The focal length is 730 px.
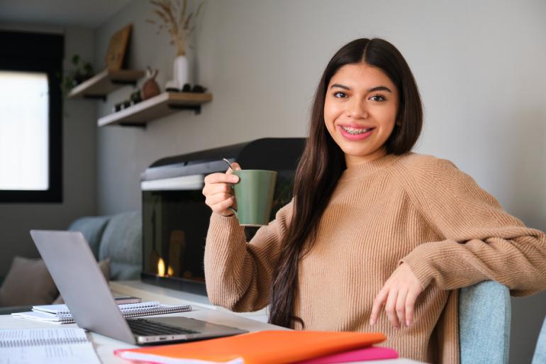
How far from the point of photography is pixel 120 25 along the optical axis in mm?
5082

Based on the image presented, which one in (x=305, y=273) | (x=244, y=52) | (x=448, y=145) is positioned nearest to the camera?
(x=305, y=273)

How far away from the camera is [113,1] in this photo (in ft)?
15.9

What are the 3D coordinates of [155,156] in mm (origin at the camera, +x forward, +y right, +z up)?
(4430, -715, 155)

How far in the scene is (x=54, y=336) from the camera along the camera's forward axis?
3.44 feet

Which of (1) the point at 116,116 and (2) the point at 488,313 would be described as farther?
(1) the point at 116,116

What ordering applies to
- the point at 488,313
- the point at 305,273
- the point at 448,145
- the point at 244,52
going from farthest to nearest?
the point at 244,52
the point at 448,145
the point at 305,273
the point at 488,313

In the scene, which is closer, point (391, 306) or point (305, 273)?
point (391, 306)

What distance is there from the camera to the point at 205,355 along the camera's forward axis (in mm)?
824

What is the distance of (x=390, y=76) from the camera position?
1.48m

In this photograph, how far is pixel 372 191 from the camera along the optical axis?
145 cm

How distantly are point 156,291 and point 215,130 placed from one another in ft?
3.73

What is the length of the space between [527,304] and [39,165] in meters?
4.58

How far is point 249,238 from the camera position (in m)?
2.16

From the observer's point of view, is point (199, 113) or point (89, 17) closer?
point (199, 113)

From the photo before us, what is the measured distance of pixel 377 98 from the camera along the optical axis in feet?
4.88

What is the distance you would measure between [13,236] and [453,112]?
4.24 m

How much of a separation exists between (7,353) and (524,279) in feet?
2.72

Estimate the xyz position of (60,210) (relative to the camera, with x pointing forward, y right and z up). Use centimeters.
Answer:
(562, -164, -22)

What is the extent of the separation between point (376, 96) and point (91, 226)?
3.59m

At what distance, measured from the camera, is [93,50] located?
573 cm

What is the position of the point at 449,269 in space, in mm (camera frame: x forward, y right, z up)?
(1217, 295, -147)

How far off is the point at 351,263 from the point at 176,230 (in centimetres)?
141
